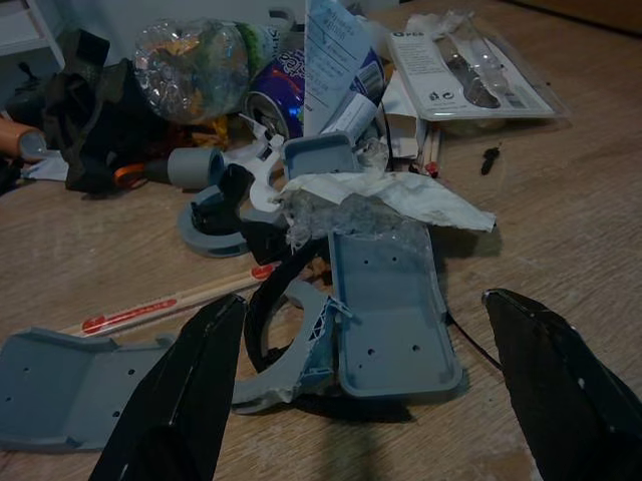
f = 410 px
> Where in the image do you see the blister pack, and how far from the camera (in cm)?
[471, 70], 34 centimetres
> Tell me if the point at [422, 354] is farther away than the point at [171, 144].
No
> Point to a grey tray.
[391, 312]
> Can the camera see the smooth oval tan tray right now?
No
